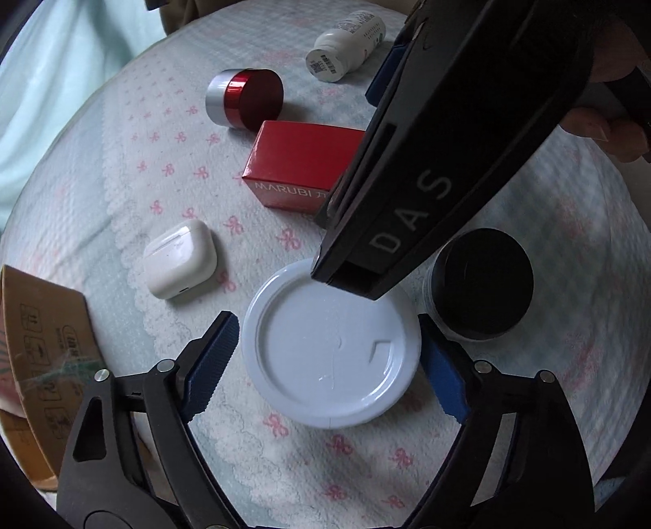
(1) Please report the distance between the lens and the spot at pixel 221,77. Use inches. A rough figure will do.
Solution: 5 in.
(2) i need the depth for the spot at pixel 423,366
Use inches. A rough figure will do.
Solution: 4 in.
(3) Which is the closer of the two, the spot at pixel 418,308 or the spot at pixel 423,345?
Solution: The spot at pixel 423,345.
